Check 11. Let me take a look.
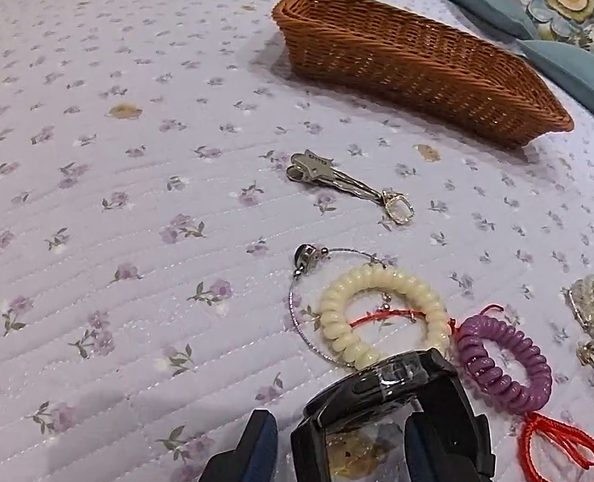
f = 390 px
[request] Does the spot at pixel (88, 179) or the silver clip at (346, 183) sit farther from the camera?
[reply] silver clip at (346, 183)
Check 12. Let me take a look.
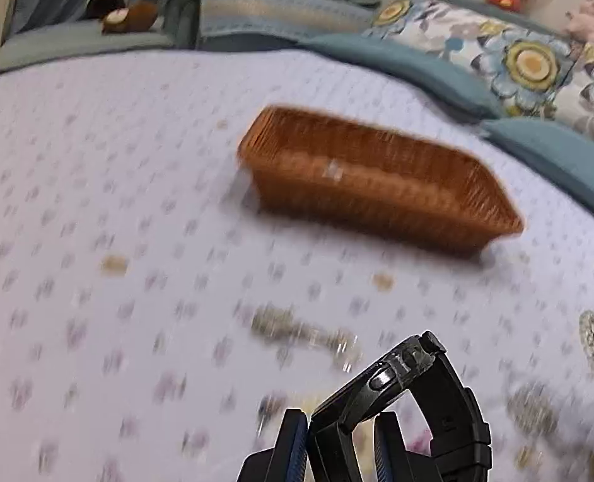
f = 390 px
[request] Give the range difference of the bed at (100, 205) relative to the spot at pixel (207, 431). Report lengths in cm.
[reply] 14
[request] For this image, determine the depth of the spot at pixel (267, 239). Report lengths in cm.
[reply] 34
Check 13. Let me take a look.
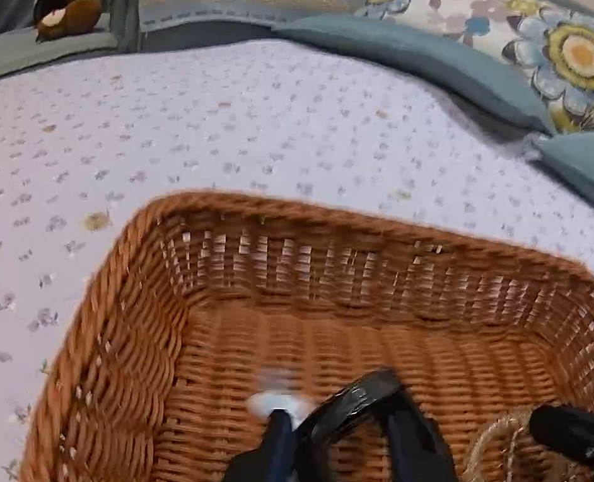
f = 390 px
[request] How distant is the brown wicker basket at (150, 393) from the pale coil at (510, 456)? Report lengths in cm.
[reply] 18
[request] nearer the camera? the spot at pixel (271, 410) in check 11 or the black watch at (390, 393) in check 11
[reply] black watch at (390, 393) in check 11
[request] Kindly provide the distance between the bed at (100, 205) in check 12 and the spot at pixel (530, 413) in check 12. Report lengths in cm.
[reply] 40
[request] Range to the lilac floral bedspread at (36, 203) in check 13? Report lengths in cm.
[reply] 27
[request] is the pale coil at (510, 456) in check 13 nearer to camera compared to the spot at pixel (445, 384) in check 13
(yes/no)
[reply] yes
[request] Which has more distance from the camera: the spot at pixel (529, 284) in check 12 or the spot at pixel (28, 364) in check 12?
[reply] spot at pixel (529, 284) in check 12
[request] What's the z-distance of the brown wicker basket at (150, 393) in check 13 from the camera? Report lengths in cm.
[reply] 15
